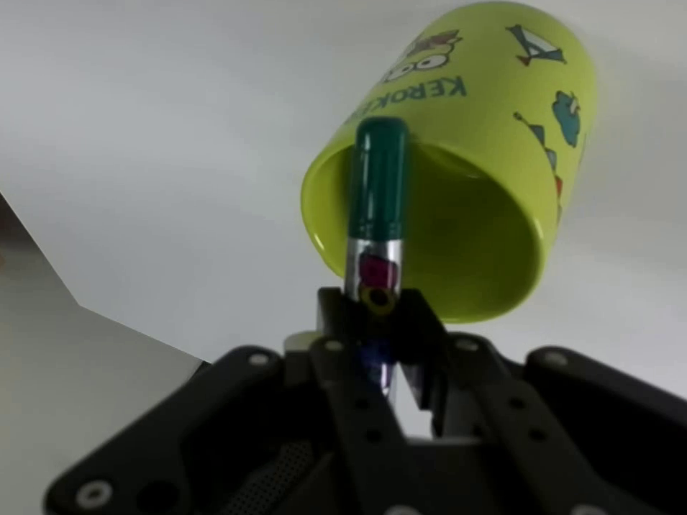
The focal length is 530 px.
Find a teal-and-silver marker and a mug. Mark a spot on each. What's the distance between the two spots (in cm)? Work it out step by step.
Teal-and-silver marker: pixel (378, 182), depth ~ 15.3 cm
Mug: pixel (487, 88), depth ~ 17.2 cm
Difference in the image plane ~ 5.1 cm
Depth difference = 17.2 - 15.3 = 1.9 cm
Straight-line distance = sqrt(difference in the image plane**2 + depth difference**2) = sqrt(5.1**2 + 1.9**2) = 5.4 cm
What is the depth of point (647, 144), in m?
0.213
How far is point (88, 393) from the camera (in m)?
1.016
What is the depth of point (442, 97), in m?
0.171
